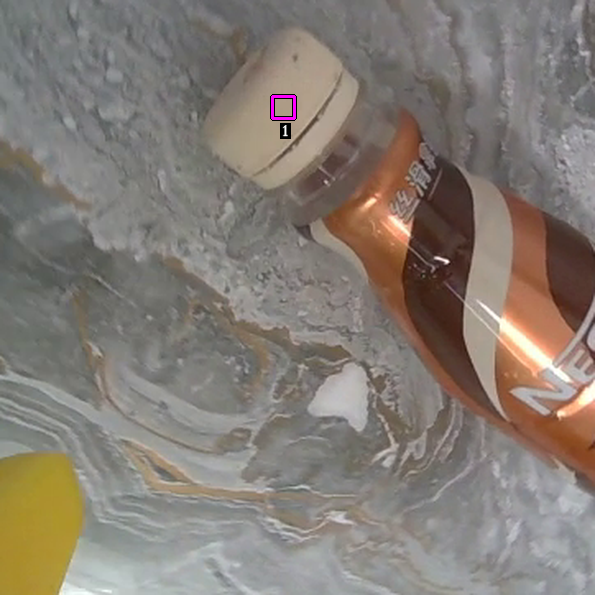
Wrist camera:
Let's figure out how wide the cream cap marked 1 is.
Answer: 0.031 m.
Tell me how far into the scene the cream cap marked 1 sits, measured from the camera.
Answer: 0.123 m.
